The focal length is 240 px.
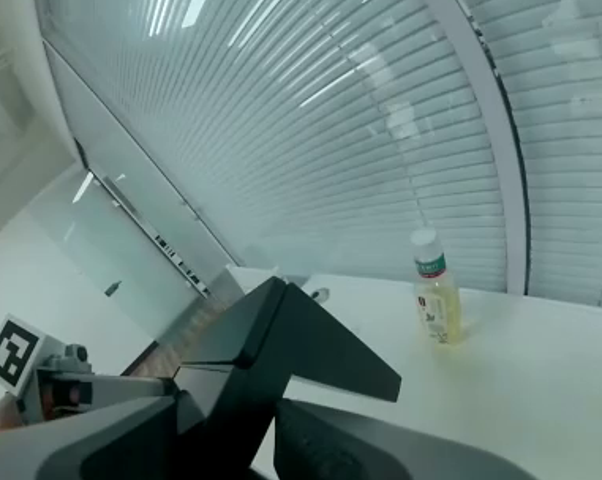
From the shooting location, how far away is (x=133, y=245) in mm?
2461

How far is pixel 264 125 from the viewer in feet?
1.79

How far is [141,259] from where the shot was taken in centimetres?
249.8

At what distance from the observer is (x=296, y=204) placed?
0.67m

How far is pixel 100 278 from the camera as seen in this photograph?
7.015ft

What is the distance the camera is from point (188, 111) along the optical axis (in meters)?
0.63

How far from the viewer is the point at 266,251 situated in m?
0.94

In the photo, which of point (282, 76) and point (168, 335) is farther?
point (168, 335)

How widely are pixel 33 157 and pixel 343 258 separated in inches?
144.14

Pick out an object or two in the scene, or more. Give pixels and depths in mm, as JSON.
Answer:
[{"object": "telephone", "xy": [272, 346], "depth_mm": 89}]

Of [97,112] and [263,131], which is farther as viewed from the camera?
[97,112]

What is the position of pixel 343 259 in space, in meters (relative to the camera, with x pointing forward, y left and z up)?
(0.693, -0.121, -0.054)

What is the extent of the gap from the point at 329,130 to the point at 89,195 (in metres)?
3.10

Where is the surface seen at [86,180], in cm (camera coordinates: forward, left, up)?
(218.3, 252.2, 87.2)

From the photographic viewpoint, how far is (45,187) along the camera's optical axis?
185.8cm

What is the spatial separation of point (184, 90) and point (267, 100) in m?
0.29

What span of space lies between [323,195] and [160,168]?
821 mm

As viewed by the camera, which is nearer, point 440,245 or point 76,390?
point 76,390
